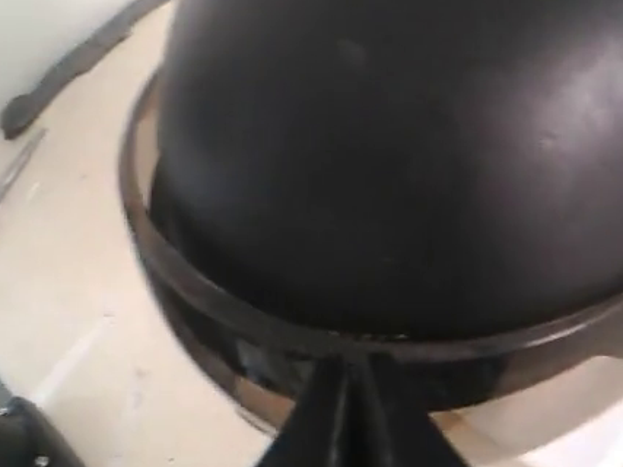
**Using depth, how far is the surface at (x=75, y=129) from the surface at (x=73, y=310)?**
10.8 in

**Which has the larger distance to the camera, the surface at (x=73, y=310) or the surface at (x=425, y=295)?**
The surface at (x=73, y=310)

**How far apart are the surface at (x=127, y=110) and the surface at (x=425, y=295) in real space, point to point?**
29.6 in

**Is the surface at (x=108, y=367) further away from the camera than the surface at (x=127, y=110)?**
No

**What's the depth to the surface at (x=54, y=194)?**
32.9 in

